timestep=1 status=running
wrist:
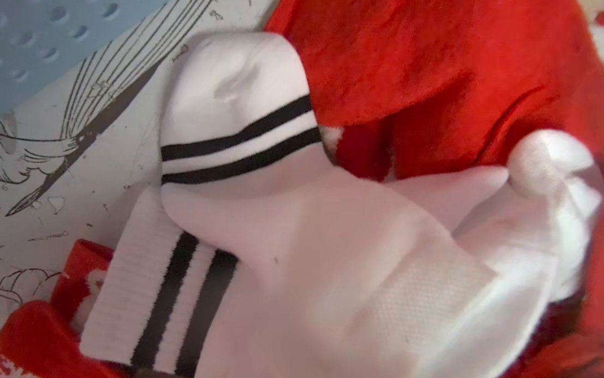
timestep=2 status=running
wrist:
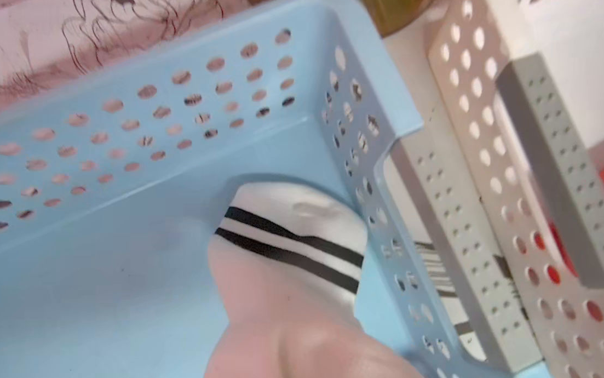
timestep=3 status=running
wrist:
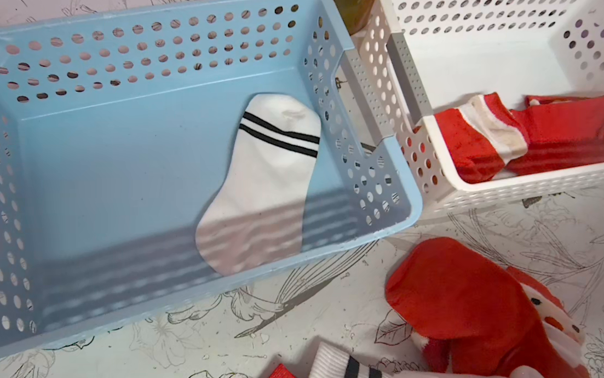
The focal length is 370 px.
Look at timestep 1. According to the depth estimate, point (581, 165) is 14.3 centimetres from the camera.
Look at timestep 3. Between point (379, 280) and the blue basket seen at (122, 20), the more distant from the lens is point (379, 280).
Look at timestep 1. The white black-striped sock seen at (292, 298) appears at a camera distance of 9.4 centimetres.
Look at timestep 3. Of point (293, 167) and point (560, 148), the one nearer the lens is point (293, 167).
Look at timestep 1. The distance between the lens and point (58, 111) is 17.0 centimetres.
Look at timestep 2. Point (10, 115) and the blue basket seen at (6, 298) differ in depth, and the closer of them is point (10, 115).
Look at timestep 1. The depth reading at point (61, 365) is 14.2 centimetres.
